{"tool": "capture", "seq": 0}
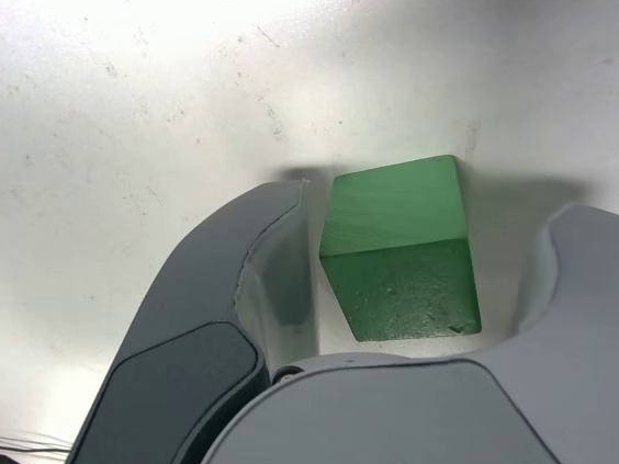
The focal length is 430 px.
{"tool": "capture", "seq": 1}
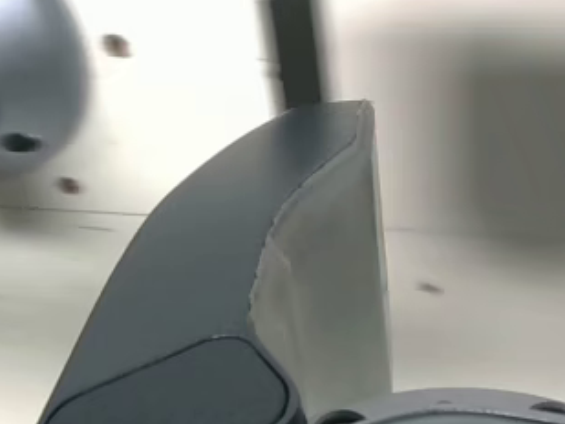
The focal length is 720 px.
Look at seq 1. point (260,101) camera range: 244 millimetres
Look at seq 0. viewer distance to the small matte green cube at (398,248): 107 millimetres
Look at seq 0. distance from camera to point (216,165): 152 millimetres
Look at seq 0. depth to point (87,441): 61 millimetres
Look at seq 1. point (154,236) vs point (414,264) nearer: point (154,236)
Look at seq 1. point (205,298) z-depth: 82 millimetres
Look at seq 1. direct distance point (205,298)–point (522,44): 161 millimetres
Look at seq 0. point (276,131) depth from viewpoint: 139 millimetres
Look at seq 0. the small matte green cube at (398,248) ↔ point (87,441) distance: 76 millimetres
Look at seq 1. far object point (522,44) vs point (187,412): point (522,44)
